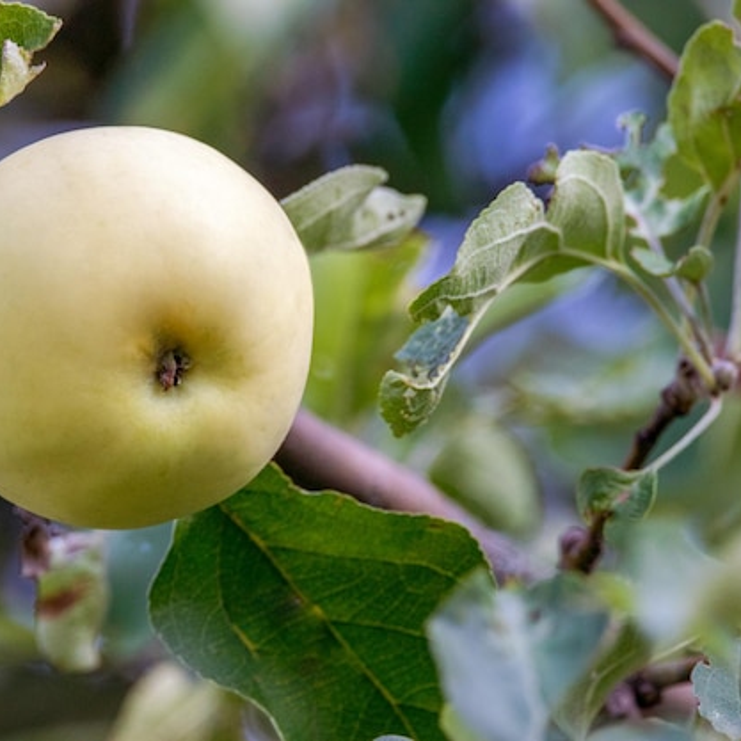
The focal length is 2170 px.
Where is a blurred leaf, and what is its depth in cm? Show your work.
Pixel: (500, 269)
Edge pixels: (379, 400), (613, 162)
Apparent span = sqrt((613 - 379)^2 + (400 - 162)^2) = 334 px
True span ≈ 6.6 cm
Distance = focal length * true span / apparent span = 2170 * 6.6 / 334 = 42.9 cm
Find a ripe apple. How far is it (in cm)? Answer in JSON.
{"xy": [114, 326], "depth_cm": 36.8}
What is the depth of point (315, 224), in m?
0.47
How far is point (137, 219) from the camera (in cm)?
37.0
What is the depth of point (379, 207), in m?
0.49
